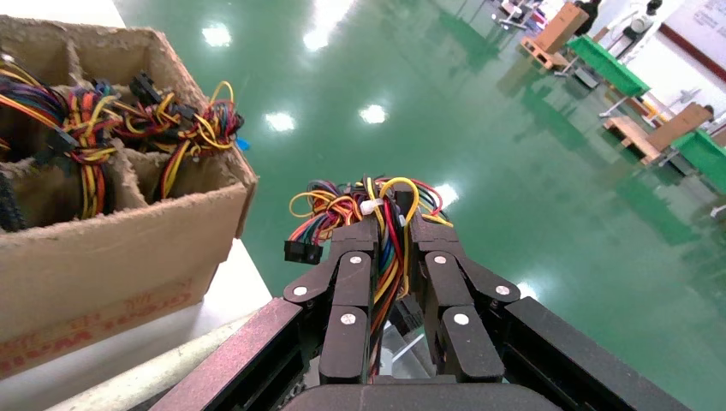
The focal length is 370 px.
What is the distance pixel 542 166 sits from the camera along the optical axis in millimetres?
3156

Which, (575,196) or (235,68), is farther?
(575,196)

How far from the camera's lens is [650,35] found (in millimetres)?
4744

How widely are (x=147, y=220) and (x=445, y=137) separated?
266.3 cm

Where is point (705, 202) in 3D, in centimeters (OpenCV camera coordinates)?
(401.0, -8.3, 437.5)

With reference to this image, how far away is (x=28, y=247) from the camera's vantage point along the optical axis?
0.850 ft

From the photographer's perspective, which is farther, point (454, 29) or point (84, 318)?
point (454, 29)

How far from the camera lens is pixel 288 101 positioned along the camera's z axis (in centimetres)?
222.4

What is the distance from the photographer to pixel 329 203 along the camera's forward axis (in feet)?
1.269

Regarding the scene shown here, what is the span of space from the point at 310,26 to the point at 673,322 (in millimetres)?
3380

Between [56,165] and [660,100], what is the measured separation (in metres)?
6.405

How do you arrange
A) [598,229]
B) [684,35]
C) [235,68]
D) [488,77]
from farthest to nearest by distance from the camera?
1. [684,35]
2. [488,77]
3. [598,229]
4. [235,68]

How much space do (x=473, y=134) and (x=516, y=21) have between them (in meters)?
3.114

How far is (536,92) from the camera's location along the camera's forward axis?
4229 millimetres

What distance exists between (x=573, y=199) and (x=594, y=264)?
0.656 meters

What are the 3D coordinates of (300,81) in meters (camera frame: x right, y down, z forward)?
(-0.423, -0.819, 2.391)

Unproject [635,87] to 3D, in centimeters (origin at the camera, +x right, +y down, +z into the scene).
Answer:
(320.8, -144.9, 439.9)

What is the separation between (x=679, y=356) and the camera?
7.625ft

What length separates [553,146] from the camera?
3512 mm

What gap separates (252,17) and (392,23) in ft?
5.376

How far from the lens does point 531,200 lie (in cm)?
274.7

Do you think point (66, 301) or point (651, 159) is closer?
point (66, 301)

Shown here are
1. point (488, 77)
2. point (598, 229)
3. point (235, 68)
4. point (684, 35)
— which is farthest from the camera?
point (684, 35)
